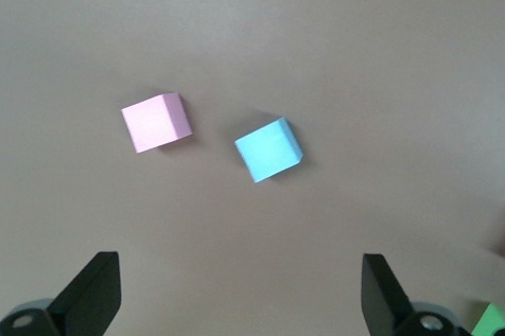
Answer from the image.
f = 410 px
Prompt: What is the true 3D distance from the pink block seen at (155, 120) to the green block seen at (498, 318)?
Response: Somewhere around 51.2 cm.

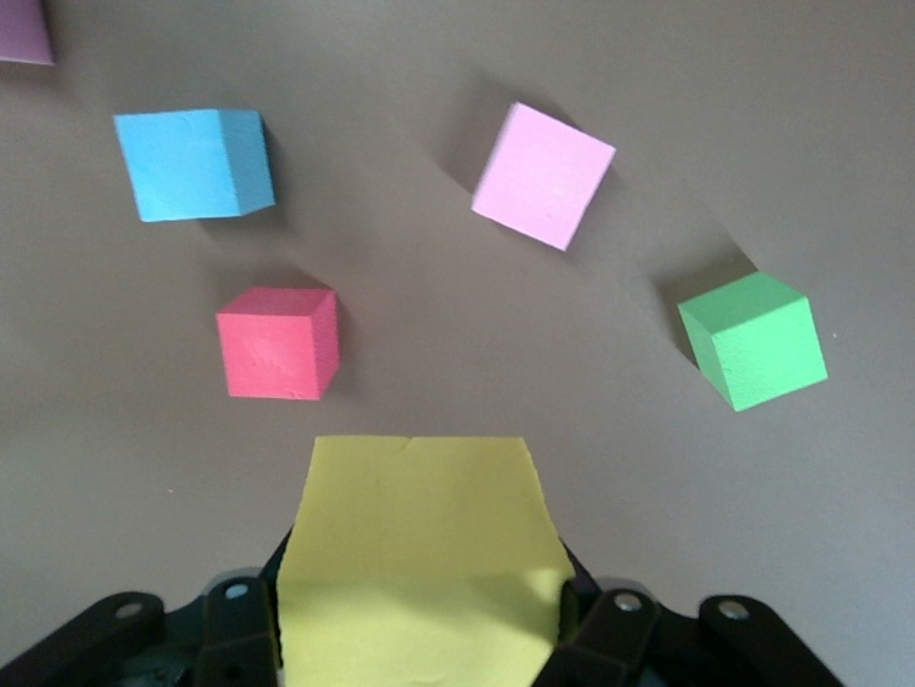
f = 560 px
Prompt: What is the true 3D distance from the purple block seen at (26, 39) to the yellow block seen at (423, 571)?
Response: Somewhere around 41.3 cm.

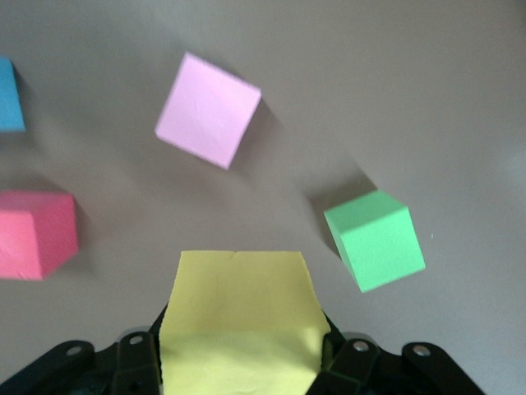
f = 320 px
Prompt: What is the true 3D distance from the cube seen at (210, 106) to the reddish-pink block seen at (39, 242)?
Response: Somewhere around 18.5 cm.

